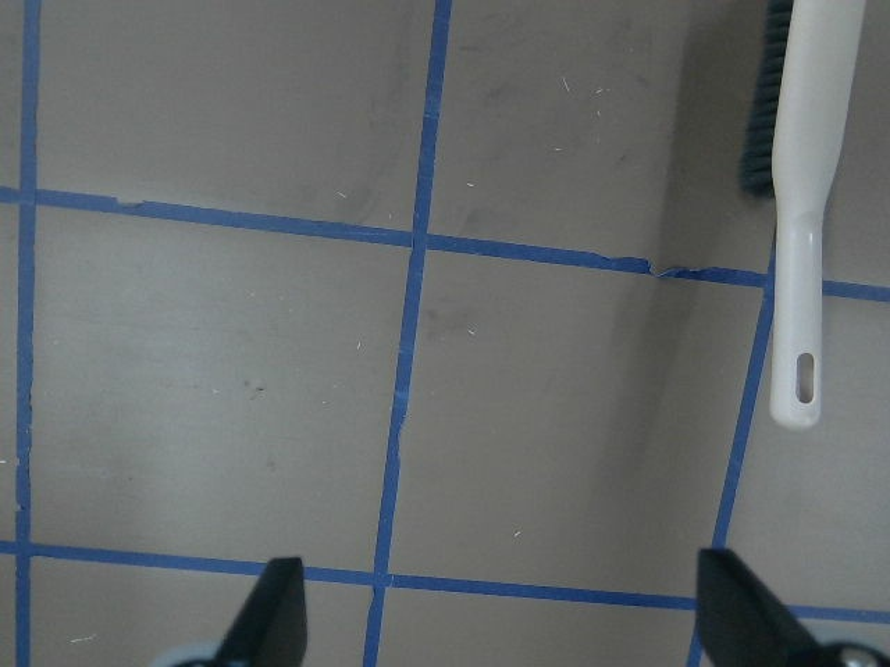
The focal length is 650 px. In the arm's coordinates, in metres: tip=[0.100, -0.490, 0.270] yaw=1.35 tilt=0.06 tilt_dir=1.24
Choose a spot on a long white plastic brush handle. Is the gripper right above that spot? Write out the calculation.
Long white plastic brush handle: pixel (826, 27)
Spot straight below the gripper: (446, 378)
Offset right in the picture ~ 0.208 m
Offset up in the picture ~ 0.198 m
Picture right, in the arm's axes = (cos(yaw), sin(yaw)) = (cos(1.35), sin(1.35)) = (0.219, 0.976)
Picture up, in the arm's axes = (-sin(yaw), cos(yaw)) = (-0.976, 0.219)
Move = offset right * picture right + offset up * picture up = 0.208 * (0.219, 0.976) + 0.198 * (-0.976, 0.219) = (-0.148, 0.246) m
New position = tip + move = (0.100, -0.490) + (-0.148, 0.246) = (-0.048, -0.244) m
Distance to move = sqrt((-0.148)**2 + 0.246**2) = 0.287 m
Lined up (within 0.02 m)? 0.287 >= 0.02, so no
